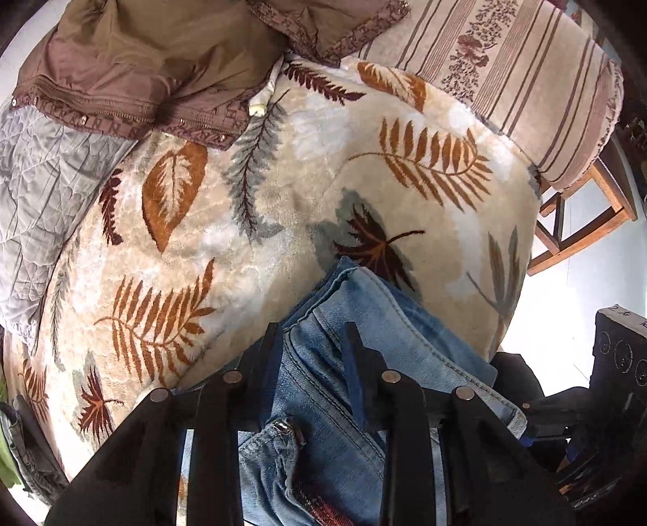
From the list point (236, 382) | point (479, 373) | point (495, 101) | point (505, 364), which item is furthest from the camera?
point (495, 101)

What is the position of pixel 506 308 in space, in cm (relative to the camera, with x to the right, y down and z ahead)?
(21.4, 4.7, 20.7)

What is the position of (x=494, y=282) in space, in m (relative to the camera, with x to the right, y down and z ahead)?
(0.192, 0.018, 0.209)

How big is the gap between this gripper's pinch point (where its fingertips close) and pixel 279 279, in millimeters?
90

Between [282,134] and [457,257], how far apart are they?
24.9 cm

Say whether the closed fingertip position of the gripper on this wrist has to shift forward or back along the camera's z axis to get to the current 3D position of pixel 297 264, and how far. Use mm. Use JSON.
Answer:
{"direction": "forward", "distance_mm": 86}

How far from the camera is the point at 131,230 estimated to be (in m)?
0.26

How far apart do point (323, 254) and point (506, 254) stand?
209 mm

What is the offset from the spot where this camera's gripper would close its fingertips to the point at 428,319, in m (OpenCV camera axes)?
(0.094, 0.009, 0.049)

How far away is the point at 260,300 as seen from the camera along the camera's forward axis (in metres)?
0.21

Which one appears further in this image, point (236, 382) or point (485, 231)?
point (485, 231)

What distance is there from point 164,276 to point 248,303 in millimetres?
107

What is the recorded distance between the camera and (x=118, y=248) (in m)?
0.25

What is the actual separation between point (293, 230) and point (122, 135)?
23.5 cm

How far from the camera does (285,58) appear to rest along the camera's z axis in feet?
1.15

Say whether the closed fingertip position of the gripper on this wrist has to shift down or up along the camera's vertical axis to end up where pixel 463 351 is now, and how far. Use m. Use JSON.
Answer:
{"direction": "down", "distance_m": 0.036}

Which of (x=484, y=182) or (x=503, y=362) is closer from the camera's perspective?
(x=503, y=362)

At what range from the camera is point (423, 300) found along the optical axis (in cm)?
20.4

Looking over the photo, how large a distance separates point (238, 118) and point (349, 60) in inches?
9.05

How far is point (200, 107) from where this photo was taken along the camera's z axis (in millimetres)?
262

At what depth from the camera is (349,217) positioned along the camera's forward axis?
0.24 m

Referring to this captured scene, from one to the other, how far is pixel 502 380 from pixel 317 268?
0.747 ft

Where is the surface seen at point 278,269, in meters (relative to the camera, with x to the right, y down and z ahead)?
(-0.028, 0.004, 0.215)

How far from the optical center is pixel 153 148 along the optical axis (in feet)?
0.99

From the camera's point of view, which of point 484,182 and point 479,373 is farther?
point 484,182

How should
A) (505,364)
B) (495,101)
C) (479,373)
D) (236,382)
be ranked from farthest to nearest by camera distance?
1. (495,101)
2. (505,364)
3. (479,373)
4. (236,382)

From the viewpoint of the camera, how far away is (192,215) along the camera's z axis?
0.26m
